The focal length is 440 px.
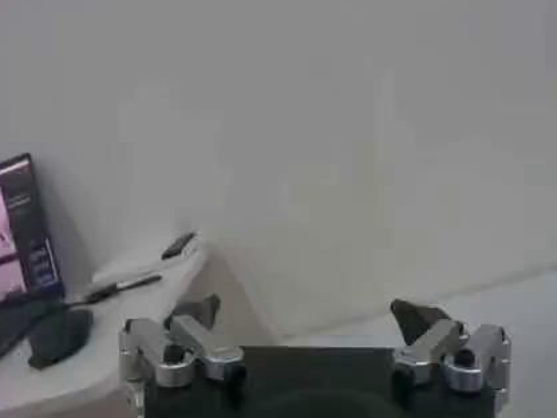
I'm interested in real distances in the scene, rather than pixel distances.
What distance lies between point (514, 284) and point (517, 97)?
28.0 centimetres

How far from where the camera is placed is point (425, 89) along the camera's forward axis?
63.0 cm

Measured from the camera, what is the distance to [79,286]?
808mm

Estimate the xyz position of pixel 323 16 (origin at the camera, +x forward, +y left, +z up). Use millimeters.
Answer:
(627, -65, 276)

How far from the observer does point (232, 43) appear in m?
0.662

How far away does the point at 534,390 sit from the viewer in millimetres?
477

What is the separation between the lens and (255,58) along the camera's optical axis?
2.172ft

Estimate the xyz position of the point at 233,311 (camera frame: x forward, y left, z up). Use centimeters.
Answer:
(78.1, 7.8, -17.9)

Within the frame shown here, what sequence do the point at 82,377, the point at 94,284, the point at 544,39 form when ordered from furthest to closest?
the point at 94,284
the point at 544,39
the point at 82,377

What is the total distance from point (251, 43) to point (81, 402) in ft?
1.677

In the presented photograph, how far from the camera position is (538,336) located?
21.57 inches

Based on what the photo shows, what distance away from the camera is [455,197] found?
26.11 inches

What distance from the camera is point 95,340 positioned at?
1.737ft

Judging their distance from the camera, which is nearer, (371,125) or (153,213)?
(371,125)

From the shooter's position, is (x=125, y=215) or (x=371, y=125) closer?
(x=371, y=125)

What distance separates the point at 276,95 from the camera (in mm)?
671

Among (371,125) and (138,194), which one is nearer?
(371,125)

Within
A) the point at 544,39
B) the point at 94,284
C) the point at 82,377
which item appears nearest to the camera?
the point at 82,377

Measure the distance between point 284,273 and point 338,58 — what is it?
35.4cm

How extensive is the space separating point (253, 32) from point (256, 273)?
38.6 centimetres

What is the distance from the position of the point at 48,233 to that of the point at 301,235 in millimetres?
429

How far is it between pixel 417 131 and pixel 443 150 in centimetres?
4.9

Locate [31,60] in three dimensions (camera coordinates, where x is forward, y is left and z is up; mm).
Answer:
(729, 407, 244)
